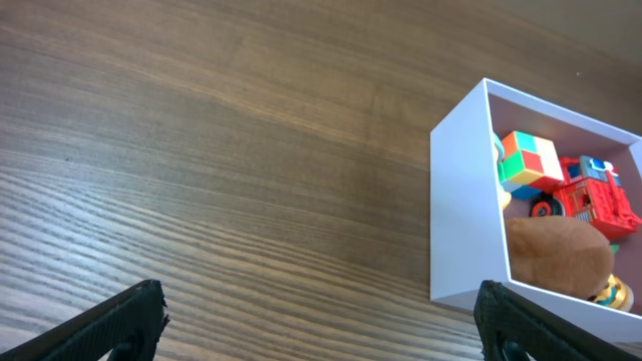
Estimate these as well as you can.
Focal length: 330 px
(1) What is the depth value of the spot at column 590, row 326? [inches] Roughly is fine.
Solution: ~10 in
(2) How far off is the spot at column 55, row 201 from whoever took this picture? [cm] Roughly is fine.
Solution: ~24 cm
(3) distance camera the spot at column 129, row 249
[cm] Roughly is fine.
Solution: ~24 cm
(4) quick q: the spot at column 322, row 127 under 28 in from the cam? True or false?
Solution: true
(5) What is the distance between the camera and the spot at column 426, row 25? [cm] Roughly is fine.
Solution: ~48 cm
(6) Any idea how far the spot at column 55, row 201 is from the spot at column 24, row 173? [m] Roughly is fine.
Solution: ~0.03 m
